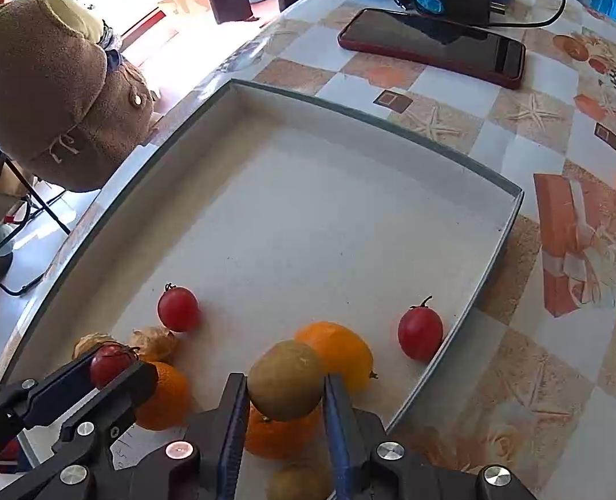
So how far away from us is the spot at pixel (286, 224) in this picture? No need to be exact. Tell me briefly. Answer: 204 mm, roughly.
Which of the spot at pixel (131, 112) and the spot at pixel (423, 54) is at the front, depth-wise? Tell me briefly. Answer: The spot at pixel (423, 54) is closer.
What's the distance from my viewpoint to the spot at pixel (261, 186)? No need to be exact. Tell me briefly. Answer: 221 mm, roughly.
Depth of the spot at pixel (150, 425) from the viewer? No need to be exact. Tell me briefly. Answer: 147 mm or so.
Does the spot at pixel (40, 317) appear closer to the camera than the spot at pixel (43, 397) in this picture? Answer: No.
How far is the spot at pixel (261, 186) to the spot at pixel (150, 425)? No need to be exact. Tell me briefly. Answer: ~155 mm
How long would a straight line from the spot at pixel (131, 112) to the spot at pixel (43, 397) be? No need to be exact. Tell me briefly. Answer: About 808 mm, straight-line.
